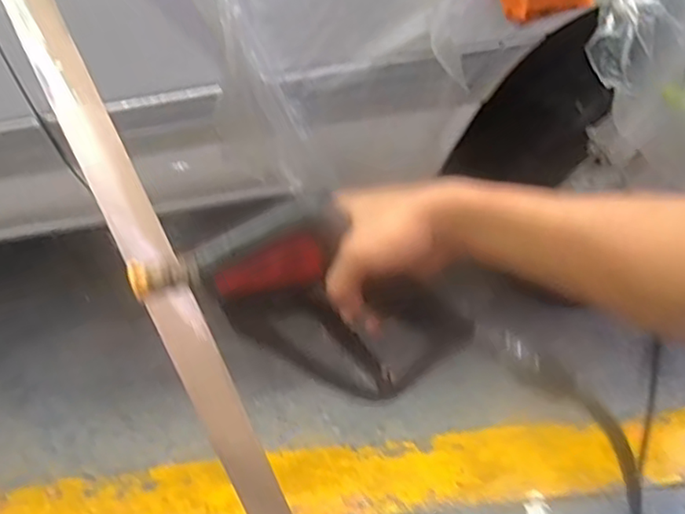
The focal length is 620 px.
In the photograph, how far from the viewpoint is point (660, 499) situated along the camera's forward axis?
127.5 cm

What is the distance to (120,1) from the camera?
895 millimetres

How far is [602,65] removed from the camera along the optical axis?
88.7 cm

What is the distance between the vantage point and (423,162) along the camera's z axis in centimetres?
111.3

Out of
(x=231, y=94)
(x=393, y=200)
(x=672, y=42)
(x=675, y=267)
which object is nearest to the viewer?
(x=675, y=267)

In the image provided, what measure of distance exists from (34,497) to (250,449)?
1.130 meters

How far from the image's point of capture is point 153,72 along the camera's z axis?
954 mm

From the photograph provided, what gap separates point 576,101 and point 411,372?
2.694ft

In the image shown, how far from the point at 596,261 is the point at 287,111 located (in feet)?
2.459

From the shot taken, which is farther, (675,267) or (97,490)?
(97,490)

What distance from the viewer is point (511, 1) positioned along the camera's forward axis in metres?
0.886

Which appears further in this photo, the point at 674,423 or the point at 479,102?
the point at 674,423

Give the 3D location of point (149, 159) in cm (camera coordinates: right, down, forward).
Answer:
(-33.8, -17.0, 109.9)

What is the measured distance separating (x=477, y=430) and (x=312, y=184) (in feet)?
2.275

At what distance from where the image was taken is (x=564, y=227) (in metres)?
0.355

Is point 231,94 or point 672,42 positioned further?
point 231,94

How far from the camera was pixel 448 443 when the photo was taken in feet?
4.580

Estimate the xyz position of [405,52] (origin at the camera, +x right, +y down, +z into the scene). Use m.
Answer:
(0.102, -0.328, 0.998)

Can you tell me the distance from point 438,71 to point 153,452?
1.115 m

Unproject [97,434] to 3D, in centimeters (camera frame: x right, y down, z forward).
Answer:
(-59.1, 42.8, 151.5)

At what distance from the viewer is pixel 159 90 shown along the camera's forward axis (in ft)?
3.169

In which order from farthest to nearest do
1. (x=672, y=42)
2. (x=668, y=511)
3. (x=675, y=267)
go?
(x=668, y=511), (x=672, y=42), (x=675, y=267)

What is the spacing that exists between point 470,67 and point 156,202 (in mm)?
608
